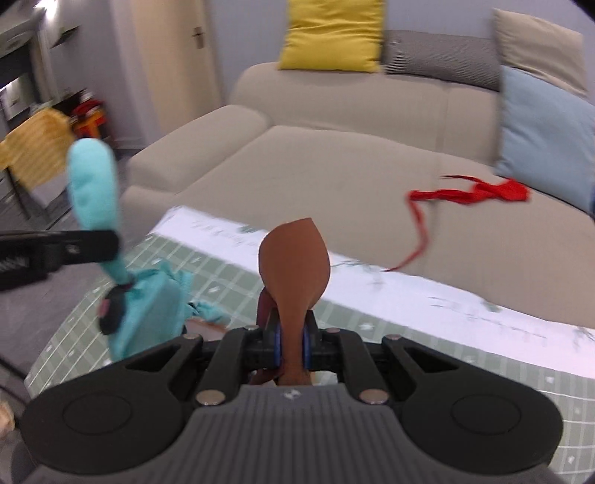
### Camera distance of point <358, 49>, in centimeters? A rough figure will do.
87 cm.

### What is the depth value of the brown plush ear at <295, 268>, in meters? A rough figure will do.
0.15 m.

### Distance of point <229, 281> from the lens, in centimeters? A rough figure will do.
53 cm.

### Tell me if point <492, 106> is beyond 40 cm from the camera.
Yes.

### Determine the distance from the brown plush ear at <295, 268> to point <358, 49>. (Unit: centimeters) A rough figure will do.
111 cm.

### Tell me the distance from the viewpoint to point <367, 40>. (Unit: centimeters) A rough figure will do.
86 cm.

